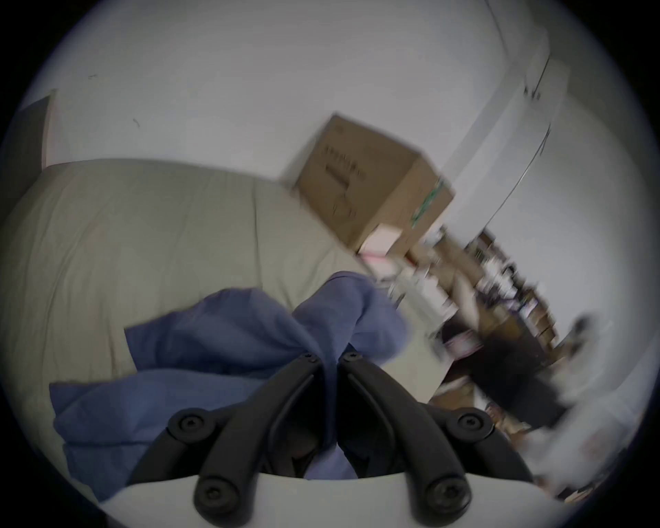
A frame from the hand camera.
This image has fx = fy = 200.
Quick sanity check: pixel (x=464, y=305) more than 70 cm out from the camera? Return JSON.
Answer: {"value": true}
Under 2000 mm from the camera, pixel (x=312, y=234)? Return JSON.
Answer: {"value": true}
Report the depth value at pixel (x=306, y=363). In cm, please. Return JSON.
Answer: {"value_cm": 8.6}
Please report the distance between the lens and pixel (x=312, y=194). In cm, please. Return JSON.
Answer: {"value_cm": 94.1}
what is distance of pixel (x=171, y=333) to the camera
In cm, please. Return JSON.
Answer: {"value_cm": 22.1}
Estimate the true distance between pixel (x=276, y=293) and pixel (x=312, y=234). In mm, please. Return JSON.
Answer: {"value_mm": 379}
